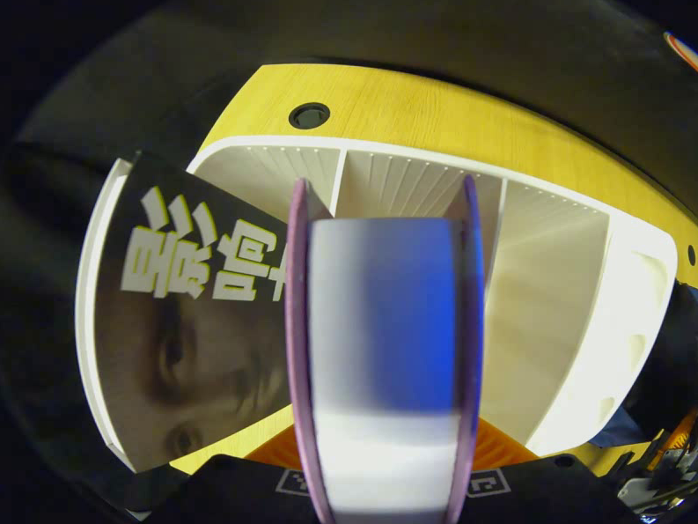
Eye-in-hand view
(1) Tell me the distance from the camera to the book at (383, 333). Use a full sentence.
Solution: From the viewpoint of this photo, the book at (383, 333) is 6.5 centimetres away.
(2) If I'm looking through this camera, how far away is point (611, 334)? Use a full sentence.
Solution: Along the camera's viewing axis, point (611, 334) is 12.3 centimetres out.
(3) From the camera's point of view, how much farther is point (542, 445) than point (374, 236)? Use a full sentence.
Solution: Relative to the camera, point (542, 445) is deeper than point (374, 236) by 5.8 centimetres.
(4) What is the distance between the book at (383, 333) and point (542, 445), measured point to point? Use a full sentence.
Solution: Going straight from the book at (383, 333) to point (542, 445) covers 19.7 centimetres.
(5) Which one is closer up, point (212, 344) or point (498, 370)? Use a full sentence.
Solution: Looking at point (212, 344) and point (498, 370), the camera sits closer to point (212, 344).
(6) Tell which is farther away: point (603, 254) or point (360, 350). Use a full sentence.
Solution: Of point (603, 254) and point (360, 350), the more distant from the viewpoint is point (603, 254).
